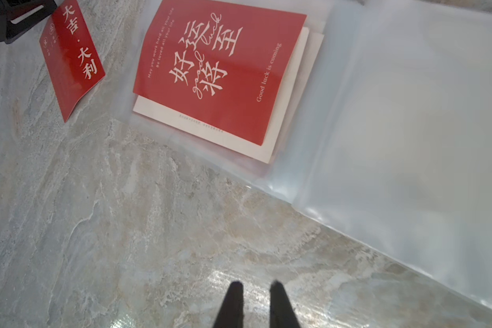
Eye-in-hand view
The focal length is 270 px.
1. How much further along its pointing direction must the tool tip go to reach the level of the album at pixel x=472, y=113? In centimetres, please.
Roughly 9.1 centimetres
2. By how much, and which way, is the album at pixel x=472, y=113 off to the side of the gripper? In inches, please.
5.0 inches right
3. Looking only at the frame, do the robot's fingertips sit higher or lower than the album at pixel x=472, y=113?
Lower
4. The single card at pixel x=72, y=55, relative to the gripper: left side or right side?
Left
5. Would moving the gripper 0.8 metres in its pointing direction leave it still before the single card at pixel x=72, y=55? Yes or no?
No
